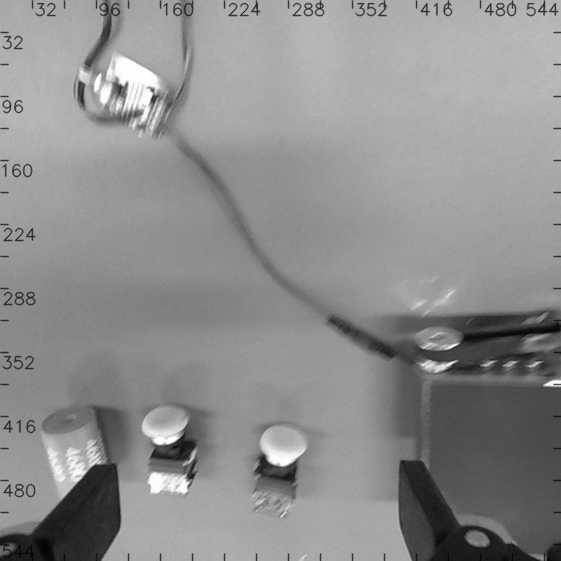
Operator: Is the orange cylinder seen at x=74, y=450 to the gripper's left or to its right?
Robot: Left
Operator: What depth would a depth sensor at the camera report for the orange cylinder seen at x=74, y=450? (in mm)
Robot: Around 411 millimeters
